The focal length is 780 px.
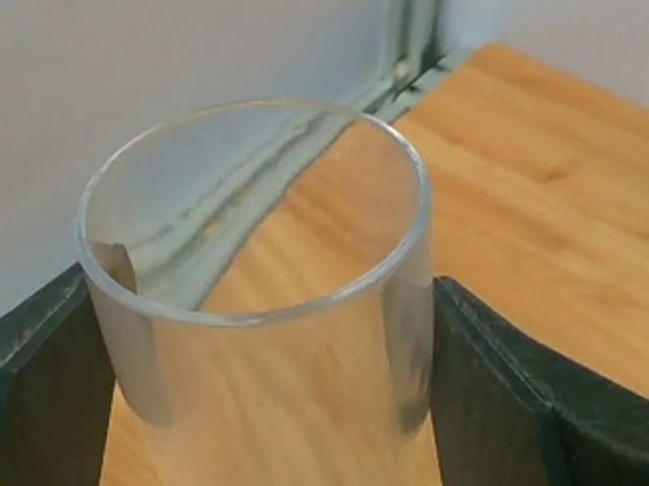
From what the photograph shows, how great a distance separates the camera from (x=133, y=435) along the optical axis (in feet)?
1.134

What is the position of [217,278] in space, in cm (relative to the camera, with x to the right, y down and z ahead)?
(-2.3, 0.7, 16.2)

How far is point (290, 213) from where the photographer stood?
15.9cm

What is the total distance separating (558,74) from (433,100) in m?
0.086

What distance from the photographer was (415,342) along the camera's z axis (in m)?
0.127

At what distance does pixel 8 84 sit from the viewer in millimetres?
304

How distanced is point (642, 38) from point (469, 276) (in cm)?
18.5

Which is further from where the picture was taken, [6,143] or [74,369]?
[6,143]

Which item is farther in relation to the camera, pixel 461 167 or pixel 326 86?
pixel 326 86

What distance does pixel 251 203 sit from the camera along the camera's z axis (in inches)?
6.23

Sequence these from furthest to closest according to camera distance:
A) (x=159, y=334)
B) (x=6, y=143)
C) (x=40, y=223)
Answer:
1. (x=40, y=223)
2. (x=6, y=143)
3. (x=159, y=334)

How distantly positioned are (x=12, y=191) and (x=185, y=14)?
0.382ft

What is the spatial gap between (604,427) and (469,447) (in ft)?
0.139

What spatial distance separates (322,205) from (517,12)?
0.393 metres

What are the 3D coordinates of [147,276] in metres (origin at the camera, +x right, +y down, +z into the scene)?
(-0.033, 0.006, 0.146)

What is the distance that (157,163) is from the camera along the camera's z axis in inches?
5.63

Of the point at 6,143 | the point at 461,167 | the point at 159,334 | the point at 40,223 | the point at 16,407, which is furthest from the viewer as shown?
the point at 461,167

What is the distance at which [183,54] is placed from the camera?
378 mm

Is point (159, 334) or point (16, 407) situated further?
point (159, 334)

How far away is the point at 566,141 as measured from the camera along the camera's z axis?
464 mm

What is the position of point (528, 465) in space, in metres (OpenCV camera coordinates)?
(0.024, 0.026, 0.093)

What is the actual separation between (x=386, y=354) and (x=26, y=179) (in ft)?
0.866

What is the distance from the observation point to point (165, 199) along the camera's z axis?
0.481ft
